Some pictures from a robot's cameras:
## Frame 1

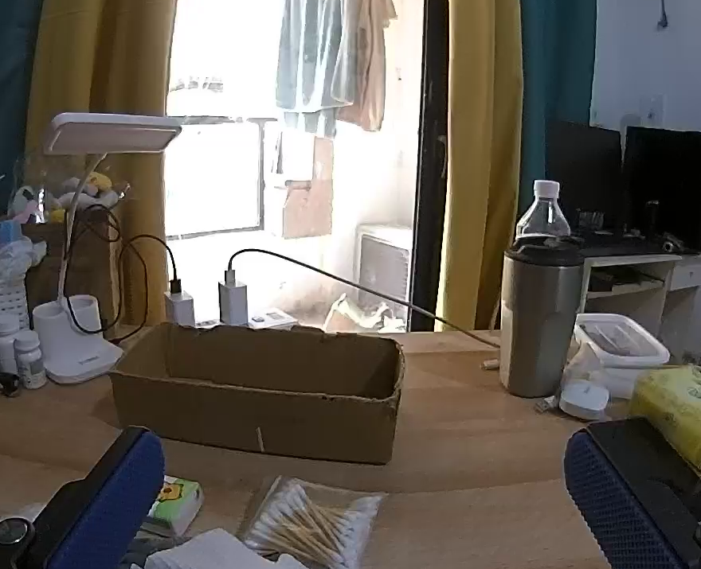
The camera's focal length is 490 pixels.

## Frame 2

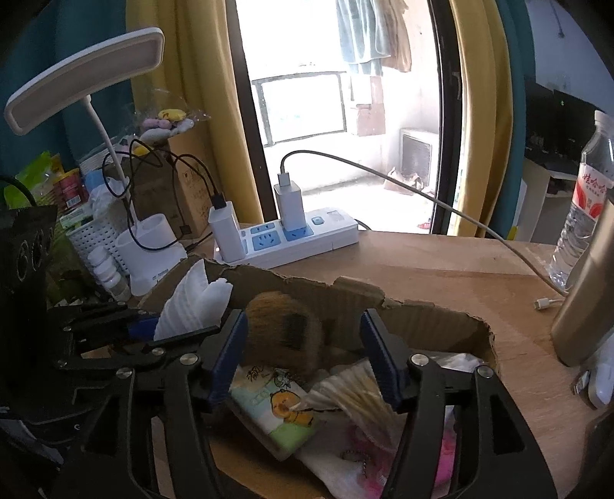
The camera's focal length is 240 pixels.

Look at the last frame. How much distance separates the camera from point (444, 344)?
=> ~13.2 cm
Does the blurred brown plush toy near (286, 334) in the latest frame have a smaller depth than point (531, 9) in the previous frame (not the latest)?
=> yes
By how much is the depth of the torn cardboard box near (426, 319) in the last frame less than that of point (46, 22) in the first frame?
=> 45.8 cm
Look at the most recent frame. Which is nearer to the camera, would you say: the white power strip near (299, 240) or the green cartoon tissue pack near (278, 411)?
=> the green cartoon tissue pack
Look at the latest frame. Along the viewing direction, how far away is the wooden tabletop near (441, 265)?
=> ~24.7 cm
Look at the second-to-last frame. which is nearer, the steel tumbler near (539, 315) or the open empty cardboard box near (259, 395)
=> the open empty cardboard box
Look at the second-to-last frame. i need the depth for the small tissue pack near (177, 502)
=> ~30.3 cm
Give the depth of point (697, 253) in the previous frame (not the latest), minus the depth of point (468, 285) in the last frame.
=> 126.9 cm
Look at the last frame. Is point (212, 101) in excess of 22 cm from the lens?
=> yes
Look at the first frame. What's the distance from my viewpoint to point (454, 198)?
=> ~113.5 cm
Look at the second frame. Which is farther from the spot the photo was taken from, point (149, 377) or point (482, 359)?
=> point (482, 359)
